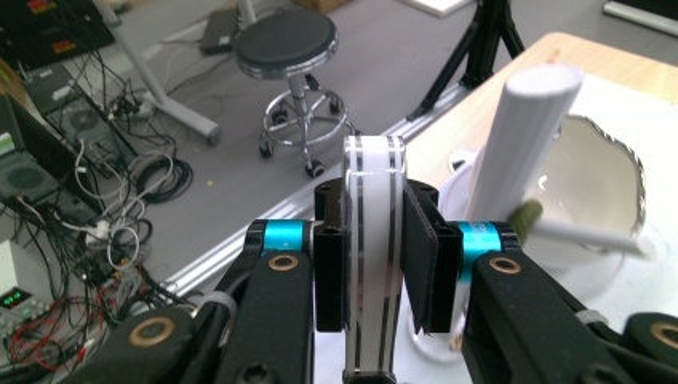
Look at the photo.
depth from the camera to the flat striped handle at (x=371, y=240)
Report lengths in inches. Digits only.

3.4

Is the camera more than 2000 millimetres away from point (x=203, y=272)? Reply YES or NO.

NO

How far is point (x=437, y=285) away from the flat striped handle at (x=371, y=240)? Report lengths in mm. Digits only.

19

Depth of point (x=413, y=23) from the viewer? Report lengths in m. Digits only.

1.879

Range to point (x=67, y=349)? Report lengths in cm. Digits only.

97.9

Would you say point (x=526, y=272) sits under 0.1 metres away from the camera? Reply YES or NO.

YES

